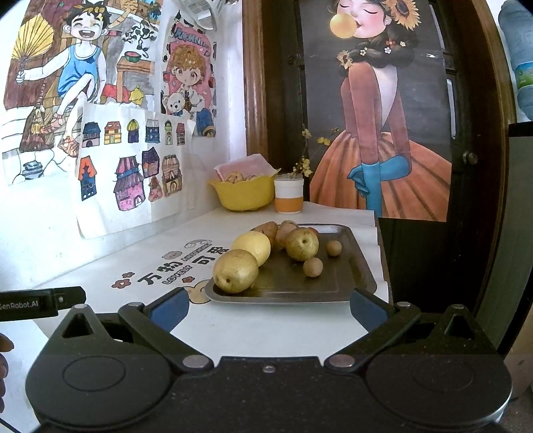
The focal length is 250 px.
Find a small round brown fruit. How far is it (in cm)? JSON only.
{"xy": [313, 266], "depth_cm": 32.6}
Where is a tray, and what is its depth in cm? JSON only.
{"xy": [282, 281], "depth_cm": 33.0}
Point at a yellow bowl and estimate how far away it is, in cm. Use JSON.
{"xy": [252, 194], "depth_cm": 68.7}
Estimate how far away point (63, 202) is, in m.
0.326
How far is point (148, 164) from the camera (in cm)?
49.7
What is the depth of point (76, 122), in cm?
32.2
